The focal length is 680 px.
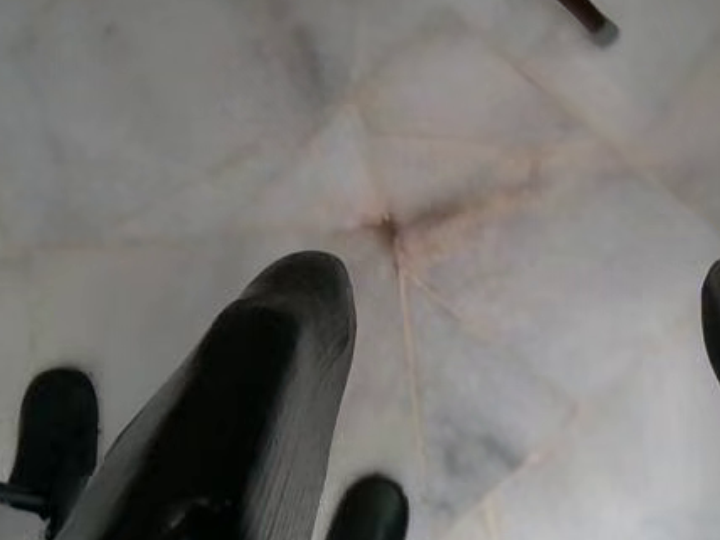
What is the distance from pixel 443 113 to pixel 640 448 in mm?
379

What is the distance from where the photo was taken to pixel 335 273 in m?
0.093

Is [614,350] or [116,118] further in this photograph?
[116,118]

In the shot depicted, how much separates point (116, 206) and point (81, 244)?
0.050 metres

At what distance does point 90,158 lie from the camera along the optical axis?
70.8cm

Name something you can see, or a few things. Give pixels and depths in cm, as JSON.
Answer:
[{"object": "pale marbled floor", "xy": [596, 184], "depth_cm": 66.6}]

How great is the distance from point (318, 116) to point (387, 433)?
1.047ft

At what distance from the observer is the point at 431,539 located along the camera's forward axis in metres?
0.637

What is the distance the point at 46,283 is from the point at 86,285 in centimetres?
3.9

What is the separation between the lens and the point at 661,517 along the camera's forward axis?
24.65 inches

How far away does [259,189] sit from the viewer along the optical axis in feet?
2.261

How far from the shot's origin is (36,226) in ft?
2.312

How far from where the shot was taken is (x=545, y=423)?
0.645 m

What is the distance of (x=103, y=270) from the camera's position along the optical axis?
69.4cm

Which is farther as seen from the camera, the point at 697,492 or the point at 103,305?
the point at 103,305

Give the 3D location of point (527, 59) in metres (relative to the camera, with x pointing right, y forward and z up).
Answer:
(0.175, 0.687, 0.219)

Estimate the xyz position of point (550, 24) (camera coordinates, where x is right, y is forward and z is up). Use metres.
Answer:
(0.203, 0.694, 0.261)
